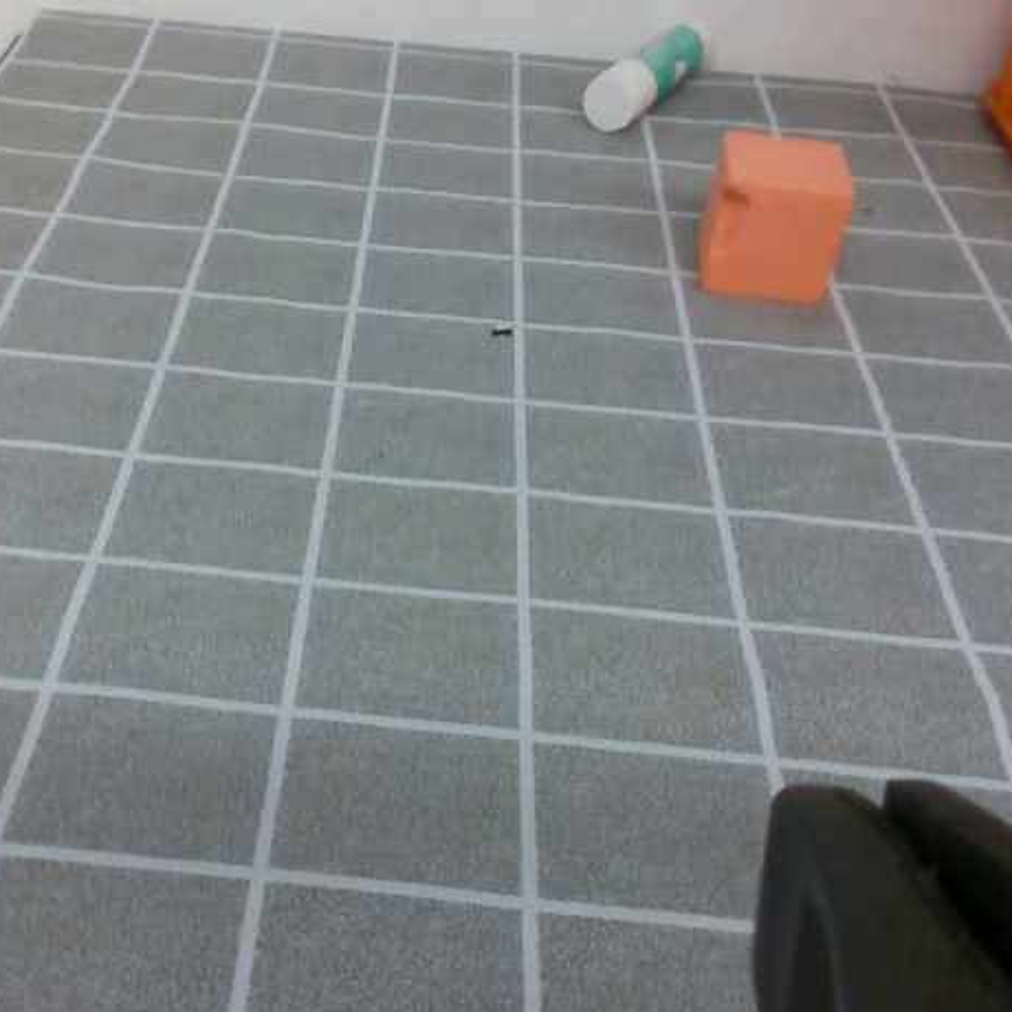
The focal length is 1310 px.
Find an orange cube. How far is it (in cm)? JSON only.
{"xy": [777, 218], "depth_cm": 39.8}
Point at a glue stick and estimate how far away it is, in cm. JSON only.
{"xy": [645, 78], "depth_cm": 50.3}
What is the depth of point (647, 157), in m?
0.492
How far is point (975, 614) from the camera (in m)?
0.308
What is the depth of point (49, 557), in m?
0.311
